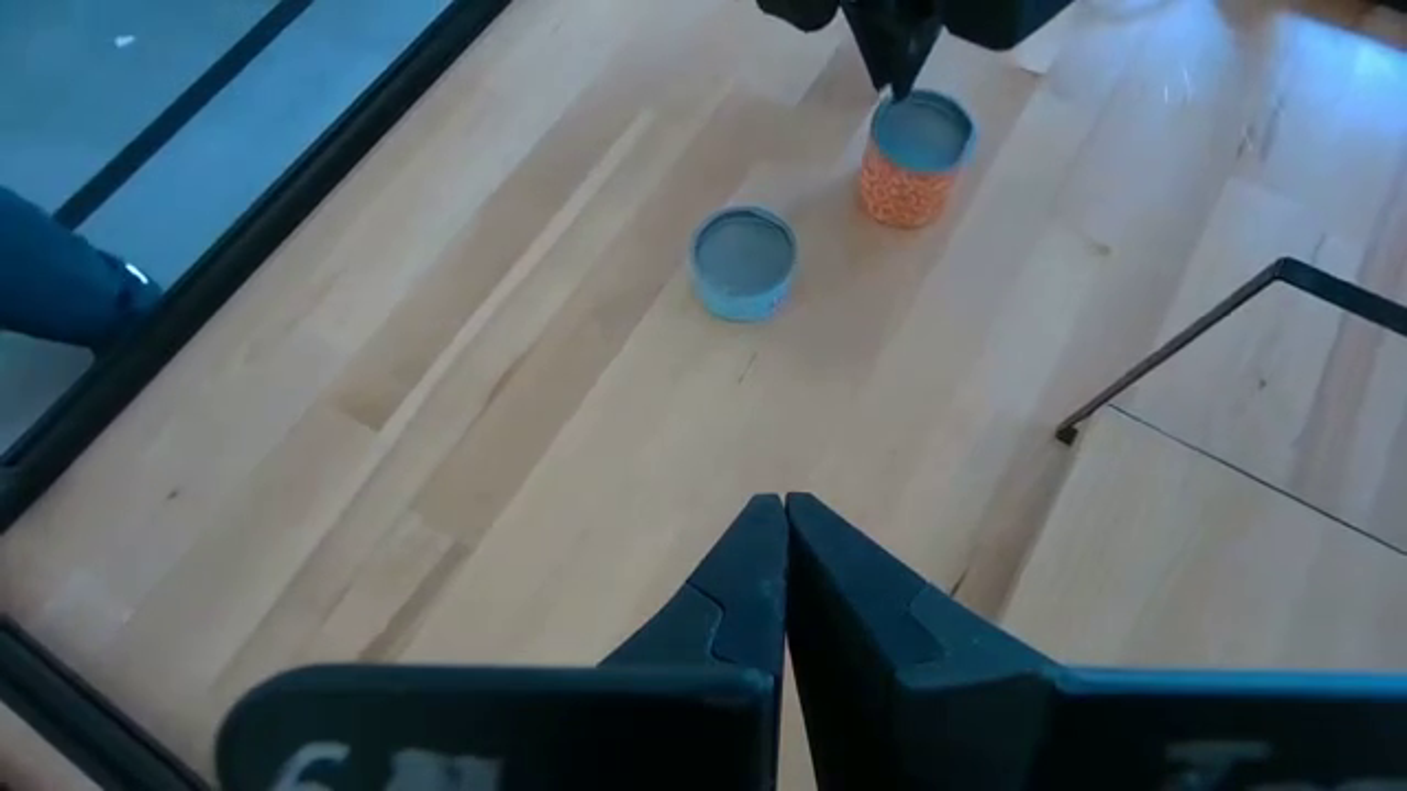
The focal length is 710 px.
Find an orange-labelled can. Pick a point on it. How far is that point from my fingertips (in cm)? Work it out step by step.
Where the fingertips would meet: at (775, 527), depth ≈ 11.0 cm
Orange-labelled can: at (920, 128), depth ≈ 43.5 cm
Forward = object depth - fingertip depth = 43.5 - 11.0 = 32.5 cm
Right of the fingertips ≈ 11.9 cm
Down from the fingertips ≈ -18.7 cm
Straight-line distance = sqrt(forward^2 + right^2 + down^2) = sqrt(32.5^2 + 11.9^2 + (-18.7)^2) = 39.3 cm
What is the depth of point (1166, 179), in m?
0.486
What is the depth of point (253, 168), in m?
1.561
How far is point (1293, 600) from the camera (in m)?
0.344
